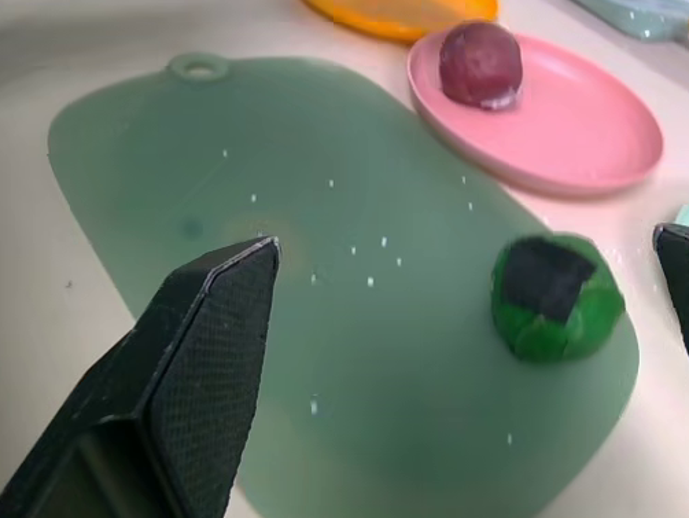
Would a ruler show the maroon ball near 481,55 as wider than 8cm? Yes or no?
No
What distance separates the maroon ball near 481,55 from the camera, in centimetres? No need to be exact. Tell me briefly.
Maybe 37cm.
